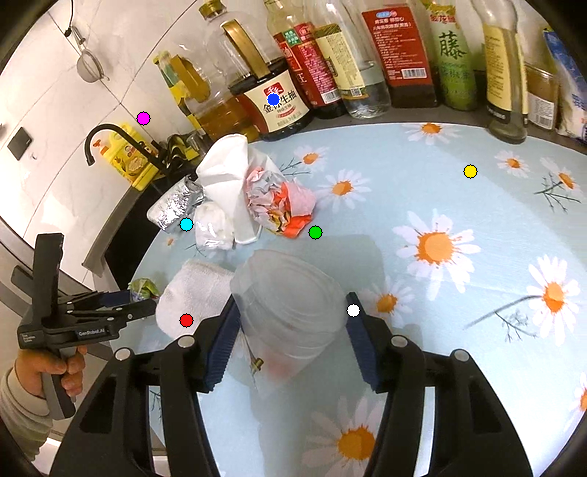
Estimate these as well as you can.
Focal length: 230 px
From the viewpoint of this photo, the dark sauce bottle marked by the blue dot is 10.5 in away.
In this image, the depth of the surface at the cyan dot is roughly 11.7 in.
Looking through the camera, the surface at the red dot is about 5.5 in away.
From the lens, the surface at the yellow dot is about 5.7 in away.
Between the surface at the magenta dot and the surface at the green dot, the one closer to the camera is the surface at the green dot.
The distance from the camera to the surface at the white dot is 4.0 in.
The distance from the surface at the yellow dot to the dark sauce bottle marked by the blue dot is 10.2 in.
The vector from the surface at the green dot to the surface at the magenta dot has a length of 31.0 in.
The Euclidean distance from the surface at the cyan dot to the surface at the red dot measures 7.6 in.
